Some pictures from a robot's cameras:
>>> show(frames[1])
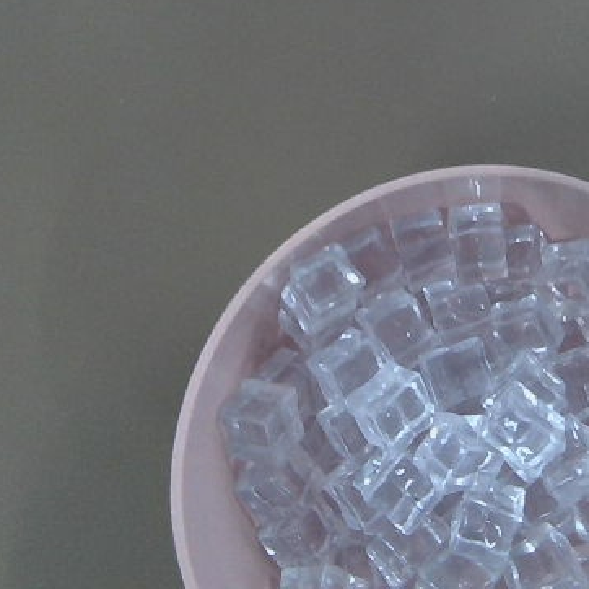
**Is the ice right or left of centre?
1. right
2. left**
1

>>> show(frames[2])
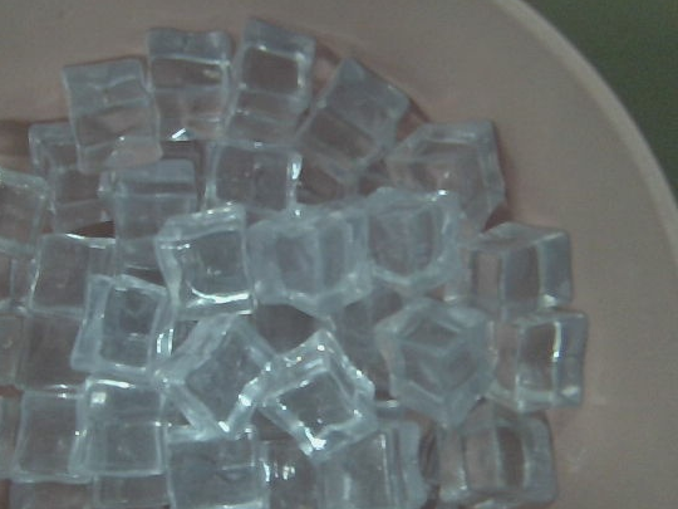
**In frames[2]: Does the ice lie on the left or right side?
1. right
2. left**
2

